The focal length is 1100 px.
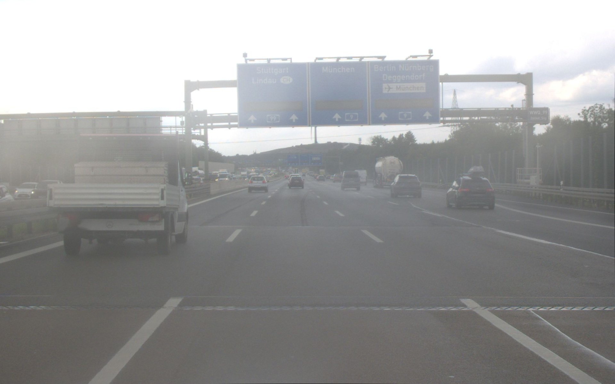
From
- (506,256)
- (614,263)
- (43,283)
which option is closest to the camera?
(43,283)

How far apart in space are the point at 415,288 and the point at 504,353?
5.11 meters

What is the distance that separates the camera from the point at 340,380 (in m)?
7.96

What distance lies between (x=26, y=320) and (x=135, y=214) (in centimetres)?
715

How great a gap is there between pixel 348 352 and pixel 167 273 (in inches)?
303

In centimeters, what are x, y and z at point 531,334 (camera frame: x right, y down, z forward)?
(212, 137, 1029)

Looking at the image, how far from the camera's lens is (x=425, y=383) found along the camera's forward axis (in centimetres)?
773

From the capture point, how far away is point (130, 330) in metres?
10.3

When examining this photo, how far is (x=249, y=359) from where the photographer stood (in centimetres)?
883

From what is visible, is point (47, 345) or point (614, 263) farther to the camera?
point (614, 263)

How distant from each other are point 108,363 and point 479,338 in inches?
134

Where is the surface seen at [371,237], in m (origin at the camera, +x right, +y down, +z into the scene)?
(1.55, 1.14, 25.63)

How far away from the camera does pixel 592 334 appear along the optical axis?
10.2m

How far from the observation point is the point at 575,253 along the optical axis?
2070 cm

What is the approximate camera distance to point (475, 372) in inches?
326

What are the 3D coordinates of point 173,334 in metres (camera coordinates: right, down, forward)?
(-1.21, 1.34, 10.10)

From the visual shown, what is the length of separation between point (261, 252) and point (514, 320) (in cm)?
999

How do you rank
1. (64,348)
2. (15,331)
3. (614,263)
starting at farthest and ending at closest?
(614,263), (15,331), (64,348)

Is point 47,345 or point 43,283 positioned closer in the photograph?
point 47,345

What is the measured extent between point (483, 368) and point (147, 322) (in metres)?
3.65

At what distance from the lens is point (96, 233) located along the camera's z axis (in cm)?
1820

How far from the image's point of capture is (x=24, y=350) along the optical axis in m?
9.41

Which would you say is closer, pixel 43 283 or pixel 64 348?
pixel 64 348
